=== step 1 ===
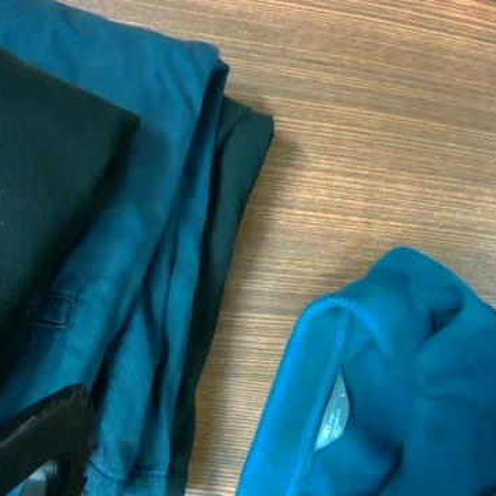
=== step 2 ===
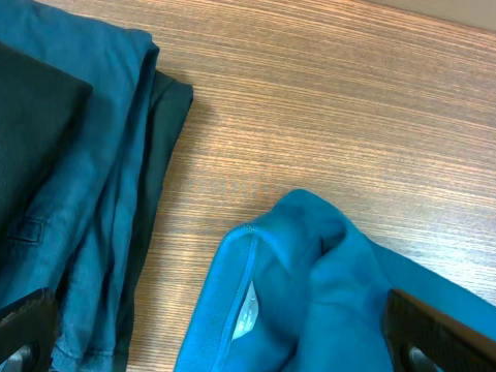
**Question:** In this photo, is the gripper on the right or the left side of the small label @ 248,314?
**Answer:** left

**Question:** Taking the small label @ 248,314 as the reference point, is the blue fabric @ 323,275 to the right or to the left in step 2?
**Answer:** right

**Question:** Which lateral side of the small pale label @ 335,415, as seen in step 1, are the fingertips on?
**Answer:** left

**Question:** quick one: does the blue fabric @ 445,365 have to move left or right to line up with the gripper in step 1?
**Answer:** left

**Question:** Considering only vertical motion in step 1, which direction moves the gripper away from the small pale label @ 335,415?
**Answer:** up

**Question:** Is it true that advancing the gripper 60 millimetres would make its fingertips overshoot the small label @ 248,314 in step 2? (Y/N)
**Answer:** N

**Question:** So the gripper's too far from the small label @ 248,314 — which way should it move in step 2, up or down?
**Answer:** down

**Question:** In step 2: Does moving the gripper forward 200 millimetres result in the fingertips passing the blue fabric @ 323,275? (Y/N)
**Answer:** Y

